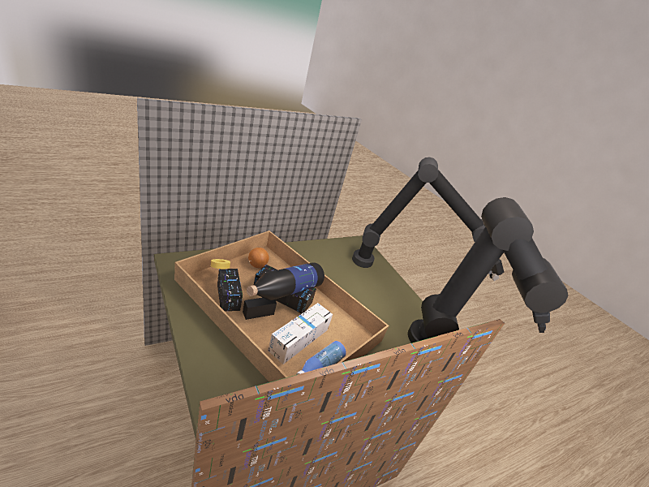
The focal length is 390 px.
The box at (299, 333) sits 1.14 m from the camera.
Along the viewing axis, point (72, 256) lies beyond the block at (259, 308) by 1.20 m.
The estimated distance from the block at (259, 308) to the bottle at (325, 357) is 0.27 m.
The bottle at (325, 357) has a depth from the camera of 1.11 m.
From the viewpoint of this photo, point (112, 414) is 1.71 m away.
The camera is separated from point (565, 446) by 2.14 m.
Seen from the camera, point (242, 256) lies at a depth of 1.48 m.
Point (285, 342) lies at a distance from the box at (299, 333) of about 0.06 m.
